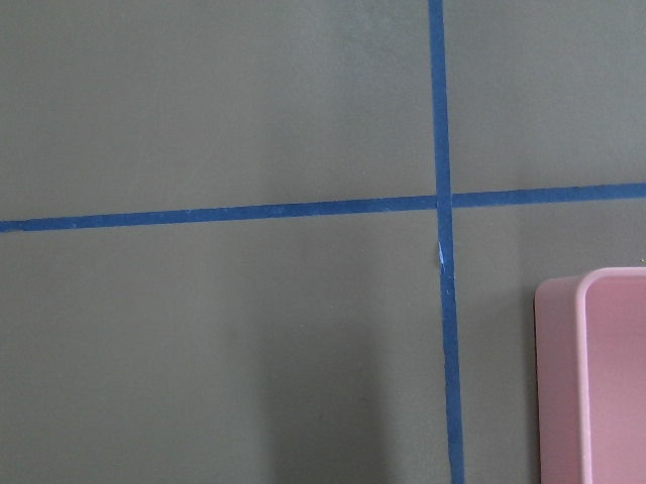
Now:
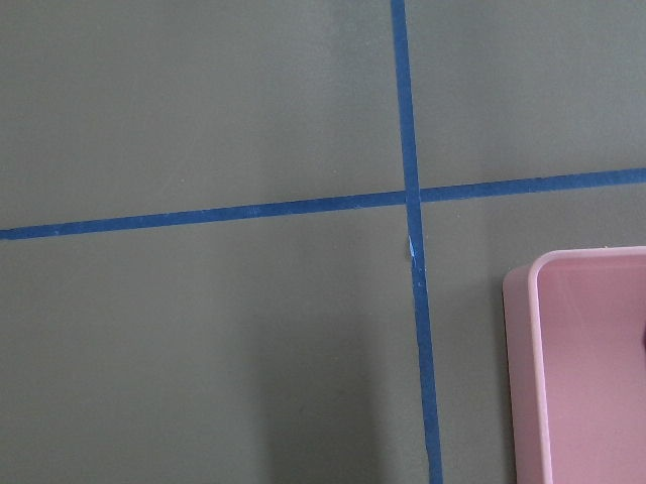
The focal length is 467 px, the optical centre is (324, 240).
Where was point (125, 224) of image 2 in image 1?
[145, 219]
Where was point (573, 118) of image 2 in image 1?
[614, 126]
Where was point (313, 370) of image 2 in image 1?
[335, 376]
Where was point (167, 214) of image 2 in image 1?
[188, 210]
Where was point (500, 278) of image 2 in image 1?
[532, 288]
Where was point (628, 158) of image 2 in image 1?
out of view
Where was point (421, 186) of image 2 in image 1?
[453, 190]
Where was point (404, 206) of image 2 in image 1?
[435, 211]
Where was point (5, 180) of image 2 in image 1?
[22, 170]
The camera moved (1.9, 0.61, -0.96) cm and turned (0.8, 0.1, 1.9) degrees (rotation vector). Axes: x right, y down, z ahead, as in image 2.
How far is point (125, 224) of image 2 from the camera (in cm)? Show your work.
Match in image 1: (145, 219)
Lens distortion: small
With the camera's turn undone = (145, 219) rotated by (-0.8, -0.1, -1.9) degrees = (144, 231)
Shift in x = 144 - 125 = 19 px
Pixels from centre = 144 - 324 = -180 px
Depth = (focal length * move right - pixels from centre * move ahead) / shift = (467 * 1.9 - (-180) * (-0.96)) / 19 = (887.3 - 172.8) / 19 = 714.5 / 19 = 37.6 cm
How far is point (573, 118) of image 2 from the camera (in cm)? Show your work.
Match in image 1: (614, 126)
Lens distortion: small
With the camera's turn undone = (614, 126) rotated by (-0.8, -0.1, -1.9) degrees = (608, 124)
Shift in x = 608 - 573 = 35 px
Pixels from centre = 608 - 324 = 284 px
Depth = (focal length * move right - pixels from centre * move ahead) / shift = (467 * 1.9 - 284 * (-0.96)) / 35 = (887.3 - (-272.64)) / 35 = 1159.94 / 35 = 33.1 cm
